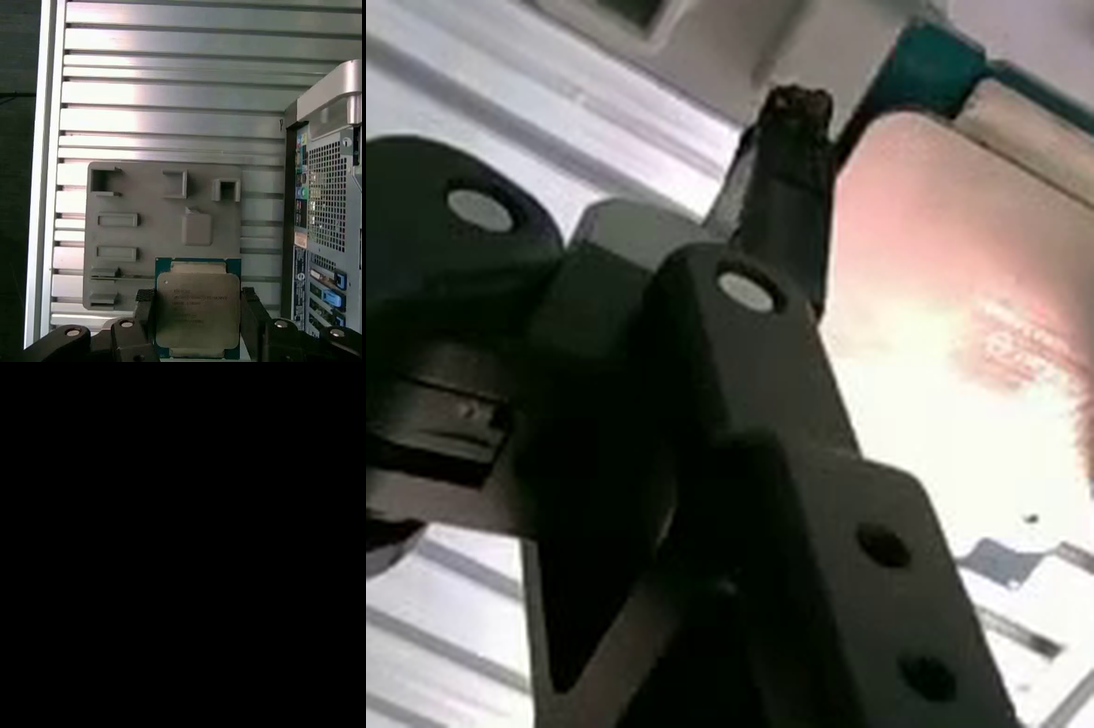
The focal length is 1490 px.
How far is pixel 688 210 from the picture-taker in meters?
0.45

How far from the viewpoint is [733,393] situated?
9.7cm

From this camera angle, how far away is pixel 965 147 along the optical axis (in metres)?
0.14

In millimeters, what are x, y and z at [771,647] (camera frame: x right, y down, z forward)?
(2, 16, 81)

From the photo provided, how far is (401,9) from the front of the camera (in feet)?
1.41

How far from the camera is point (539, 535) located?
112 millimetres

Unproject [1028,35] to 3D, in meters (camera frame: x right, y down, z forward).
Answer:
(0.082, -0.090, 0.403)

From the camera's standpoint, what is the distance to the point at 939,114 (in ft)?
0.45

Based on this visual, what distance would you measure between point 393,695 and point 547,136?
240mm

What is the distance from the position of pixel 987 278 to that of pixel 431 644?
17.55 inches

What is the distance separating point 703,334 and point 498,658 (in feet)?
1.55

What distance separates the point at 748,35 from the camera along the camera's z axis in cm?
41.4

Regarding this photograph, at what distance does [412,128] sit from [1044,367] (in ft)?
1.09

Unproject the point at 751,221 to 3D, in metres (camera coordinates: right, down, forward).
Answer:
(0.002, -0.012, 0.126)

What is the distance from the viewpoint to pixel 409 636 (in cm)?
55.2

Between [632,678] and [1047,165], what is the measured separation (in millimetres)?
66

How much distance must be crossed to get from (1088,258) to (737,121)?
0.974 feet

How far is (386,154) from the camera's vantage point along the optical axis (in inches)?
4.36
